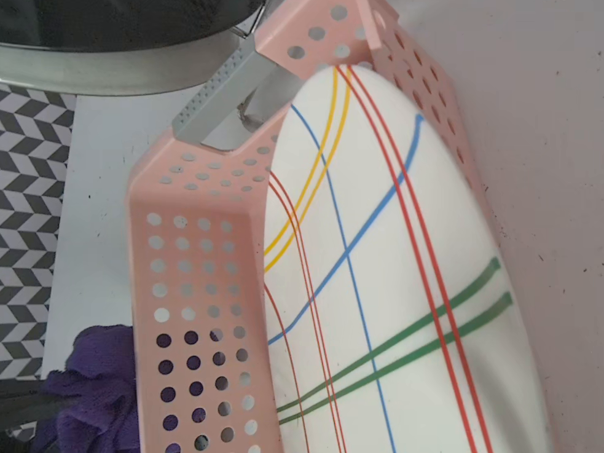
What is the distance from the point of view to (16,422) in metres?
0.275

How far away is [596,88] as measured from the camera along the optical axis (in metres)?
0.162

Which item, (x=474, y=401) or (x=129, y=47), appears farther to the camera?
(x=129, y=47)

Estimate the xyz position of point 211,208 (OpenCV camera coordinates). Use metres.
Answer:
(-0.061, -0.011, 0.327)

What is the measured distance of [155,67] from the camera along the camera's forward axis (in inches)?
9.98

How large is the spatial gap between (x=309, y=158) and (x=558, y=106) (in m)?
0.120

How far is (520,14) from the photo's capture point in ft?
0.637

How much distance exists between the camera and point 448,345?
113 millimetres

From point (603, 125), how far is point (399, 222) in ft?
0.366

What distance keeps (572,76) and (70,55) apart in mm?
247

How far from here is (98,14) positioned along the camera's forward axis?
23.9 cm

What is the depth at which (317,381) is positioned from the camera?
205mm

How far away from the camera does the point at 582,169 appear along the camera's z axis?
163 mm

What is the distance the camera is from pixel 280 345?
0.254m

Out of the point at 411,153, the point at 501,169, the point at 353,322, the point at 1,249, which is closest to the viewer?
the point at 411,153

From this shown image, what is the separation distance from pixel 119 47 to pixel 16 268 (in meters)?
0.588

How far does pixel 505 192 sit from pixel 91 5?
225mm

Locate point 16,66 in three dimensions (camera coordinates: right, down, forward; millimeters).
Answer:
(-132, -72, 241)

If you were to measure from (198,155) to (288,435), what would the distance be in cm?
16.9

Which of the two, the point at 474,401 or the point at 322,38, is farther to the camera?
the point at 322,38

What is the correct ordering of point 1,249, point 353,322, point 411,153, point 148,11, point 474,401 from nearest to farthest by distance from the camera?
1. point 474,401
2. point 411,153
3. point 353,322
4. point 148,11
5. point 1,249

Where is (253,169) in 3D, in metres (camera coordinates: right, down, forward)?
(-0.028, -0.035, 0.295)

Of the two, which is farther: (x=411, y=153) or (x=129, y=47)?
(x=129, y=47)
